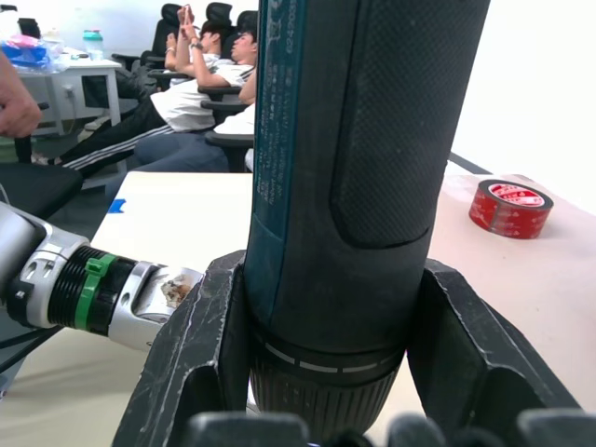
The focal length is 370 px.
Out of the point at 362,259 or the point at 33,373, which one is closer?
the point at 362,259

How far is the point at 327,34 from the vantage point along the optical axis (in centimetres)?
5.2

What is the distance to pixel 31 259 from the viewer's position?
0.759ft

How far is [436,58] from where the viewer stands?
5.4 centimetres

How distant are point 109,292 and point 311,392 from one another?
0.666ft

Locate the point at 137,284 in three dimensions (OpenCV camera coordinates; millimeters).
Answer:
(-107, 42, 241)

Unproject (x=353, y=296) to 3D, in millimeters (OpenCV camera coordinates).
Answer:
(9, 13, 65)

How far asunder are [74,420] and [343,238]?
280mm

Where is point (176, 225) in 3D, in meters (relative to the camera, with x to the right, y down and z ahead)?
(-0.161, 0.006, 0.483)

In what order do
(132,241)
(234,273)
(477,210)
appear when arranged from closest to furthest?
(234,273)
(132,241)
(477,210)

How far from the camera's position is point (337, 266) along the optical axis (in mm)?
62

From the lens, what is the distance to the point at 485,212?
54.1 centimetres

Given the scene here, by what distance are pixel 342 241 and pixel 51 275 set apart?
0.236 metres

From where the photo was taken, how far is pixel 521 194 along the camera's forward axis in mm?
565

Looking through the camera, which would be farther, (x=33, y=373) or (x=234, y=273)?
(x=33, y=373)

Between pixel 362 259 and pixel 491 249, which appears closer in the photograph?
pixel 362 259

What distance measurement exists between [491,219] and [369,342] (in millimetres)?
534

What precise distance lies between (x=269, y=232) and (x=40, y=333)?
27.0 centimetres

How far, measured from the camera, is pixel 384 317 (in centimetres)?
6.9

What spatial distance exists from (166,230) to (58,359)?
0.209 metres

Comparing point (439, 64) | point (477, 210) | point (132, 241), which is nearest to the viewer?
point (439, 64)

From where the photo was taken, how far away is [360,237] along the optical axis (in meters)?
0.060

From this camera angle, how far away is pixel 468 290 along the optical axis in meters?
0.071
